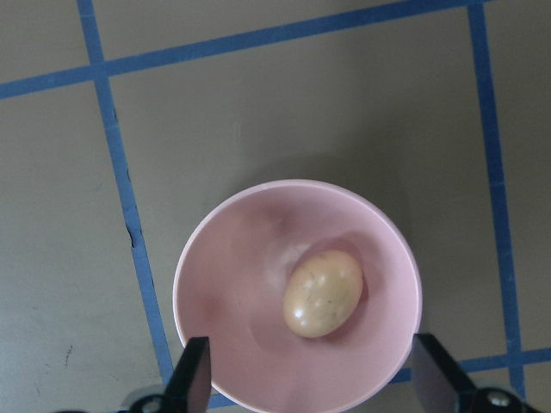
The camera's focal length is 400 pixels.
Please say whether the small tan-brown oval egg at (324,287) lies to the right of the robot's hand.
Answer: yes
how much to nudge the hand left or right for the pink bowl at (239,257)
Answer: Roughly 1.4 inches to the left.
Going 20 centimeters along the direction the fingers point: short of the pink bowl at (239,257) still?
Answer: no
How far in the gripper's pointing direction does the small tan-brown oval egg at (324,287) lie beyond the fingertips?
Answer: Something like 2.8 inches.
